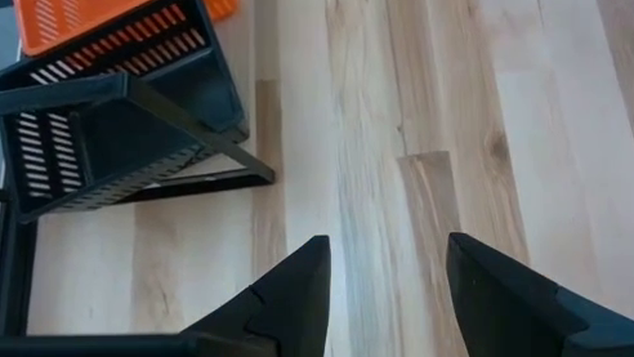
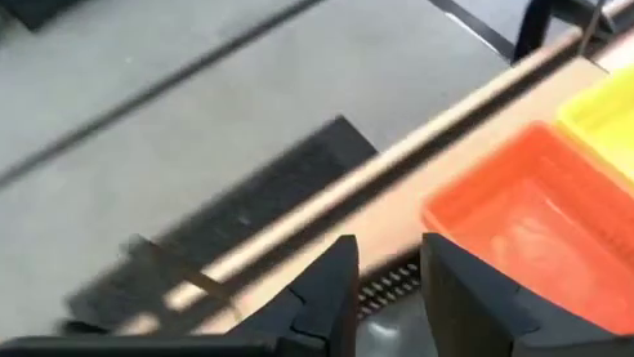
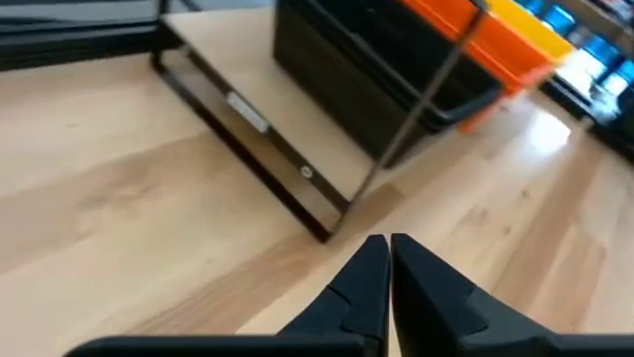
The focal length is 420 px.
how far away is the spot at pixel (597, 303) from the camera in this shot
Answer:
Depth: 35.6 cm.
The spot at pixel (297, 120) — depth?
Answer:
About 29.4 cm.
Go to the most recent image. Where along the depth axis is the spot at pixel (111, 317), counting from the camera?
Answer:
Looks like 20.9 cm.
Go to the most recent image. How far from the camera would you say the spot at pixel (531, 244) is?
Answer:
Around 37.9 cm.
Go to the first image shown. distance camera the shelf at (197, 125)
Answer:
Estimated at 22.3 cm.
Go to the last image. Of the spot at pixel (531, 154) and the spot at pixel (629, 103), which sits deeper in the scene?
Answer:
Probably the spot at pixel (629, 103).
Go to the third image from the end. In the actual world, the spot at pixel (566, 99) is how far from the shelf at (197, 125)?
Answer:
Approximately 26.5 cm.
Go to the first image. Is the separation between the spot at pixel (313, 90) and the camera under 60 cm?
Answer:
Yes
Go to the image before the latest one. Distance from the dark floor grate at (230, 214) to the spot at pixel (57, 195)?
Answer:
Looks like 122.5 cm.
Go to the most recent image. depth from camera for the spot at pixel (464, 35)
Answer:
Roughly 17.6 cm from the viewpoint.
